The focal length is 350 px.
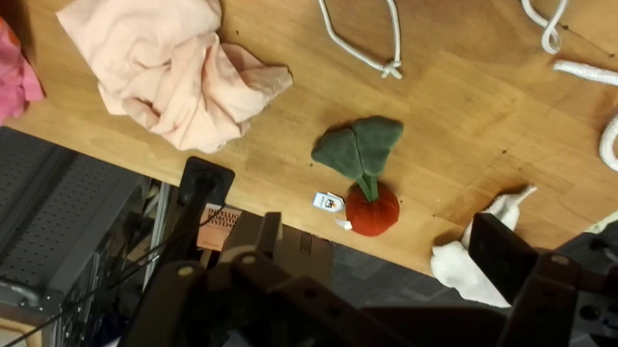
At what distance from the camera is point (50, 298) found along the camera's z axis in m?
0.906

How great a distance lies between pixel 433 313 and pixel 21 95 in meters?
0.594

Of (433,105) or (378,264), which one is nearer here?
(433,105)

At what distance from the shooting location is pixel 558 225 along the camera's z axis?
576mm

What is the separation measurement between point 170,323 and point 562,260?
12.0 centimetres

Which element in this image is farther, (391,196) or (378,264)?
(378,264)

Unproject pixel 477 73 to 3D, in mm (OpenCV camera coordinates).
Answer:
(197, -121, 418)

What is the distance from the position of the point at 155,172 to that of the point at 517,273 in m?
0.554

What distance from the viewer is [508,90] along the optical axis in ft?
1.407

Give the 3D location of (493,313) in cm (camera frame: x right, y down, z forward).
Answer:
(4.8, 3.7, 9.4)

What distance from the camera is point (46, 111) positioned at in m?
0.511

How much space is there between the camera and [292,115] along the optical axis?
0.480 meters

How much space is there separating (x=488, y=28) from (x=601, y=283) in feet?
1.141

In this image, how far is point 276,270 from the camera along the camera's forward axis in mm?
109

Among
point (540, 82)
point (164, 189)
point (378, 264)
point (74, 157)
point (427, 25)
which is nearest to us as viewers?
point (427, 25)

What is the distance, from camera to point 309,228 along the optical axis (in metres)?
0.632

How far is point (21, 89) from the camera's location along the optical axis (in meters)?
0.480

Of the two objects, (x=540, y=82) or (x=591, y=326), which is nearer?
(x=591, y=326)

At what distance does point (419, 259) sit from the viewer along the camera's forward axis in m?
0.664

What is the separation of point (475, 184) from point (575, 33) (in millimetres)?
227

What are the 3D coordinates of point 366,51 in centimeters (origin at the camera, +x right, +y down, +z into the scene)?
(6.5, -14.5, 41.1)

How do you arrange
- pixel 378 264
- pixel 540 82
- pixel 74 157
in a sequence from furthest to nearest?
1. pixel 378 264
2. pixel 74 157
3. pixel 540 82
